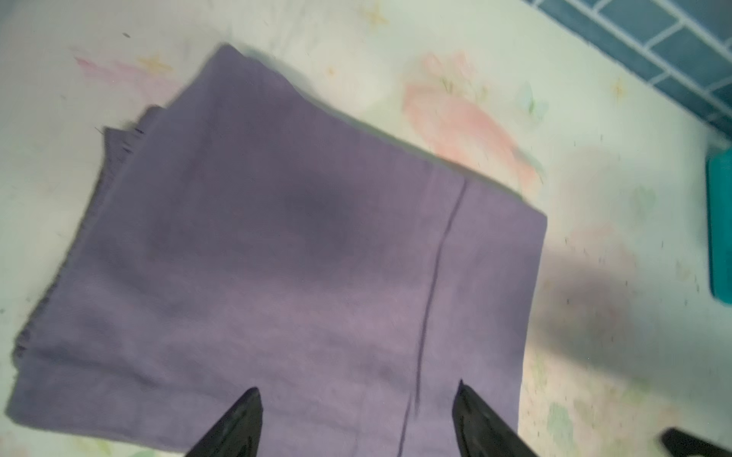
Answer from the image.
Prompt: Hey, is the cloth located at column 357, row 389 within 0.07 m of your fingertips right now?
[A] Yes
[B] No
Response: [B] No

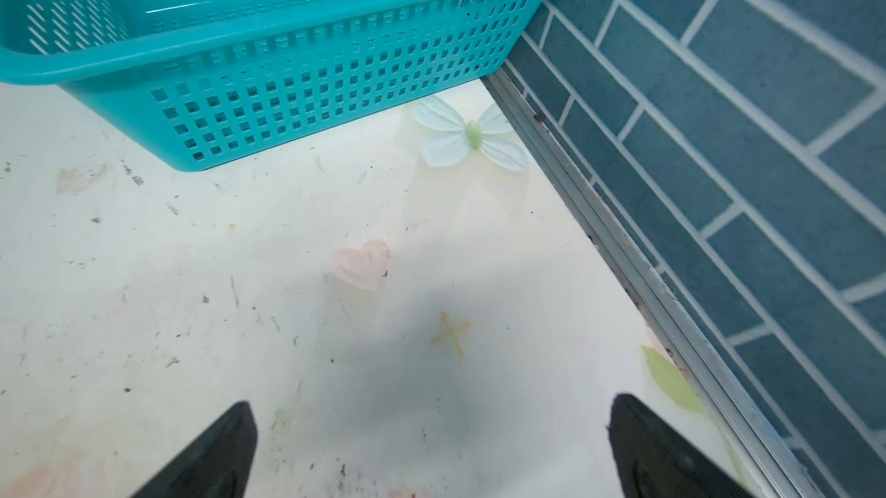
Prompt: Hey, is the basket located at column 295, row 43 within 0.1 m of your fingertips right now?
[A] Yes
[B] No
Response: [B] No

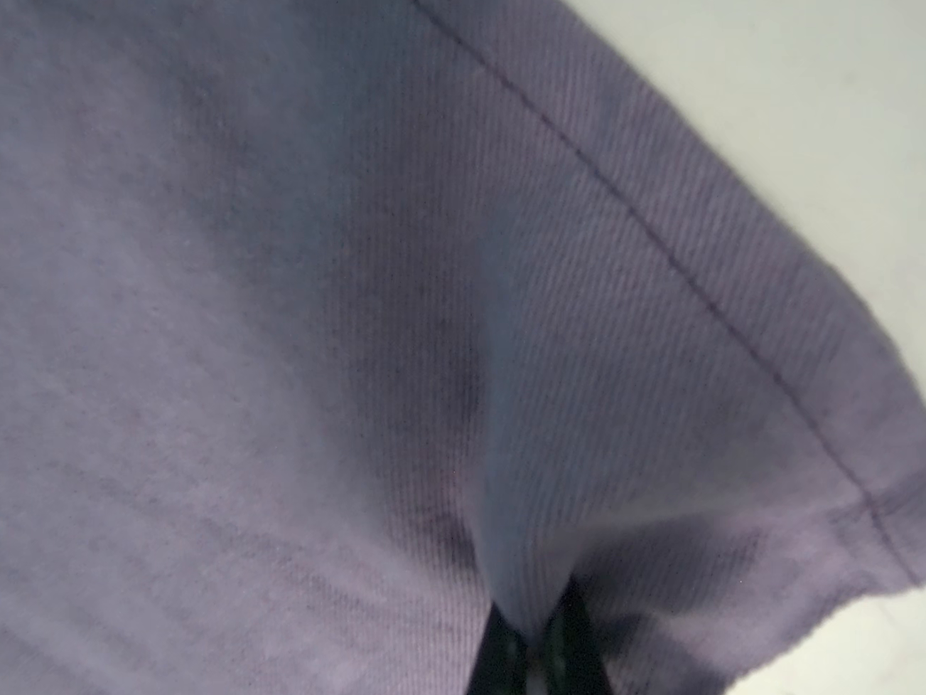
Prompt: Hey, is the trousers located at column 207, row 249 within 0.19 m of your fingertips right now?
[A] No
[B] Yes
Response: [B] Yes

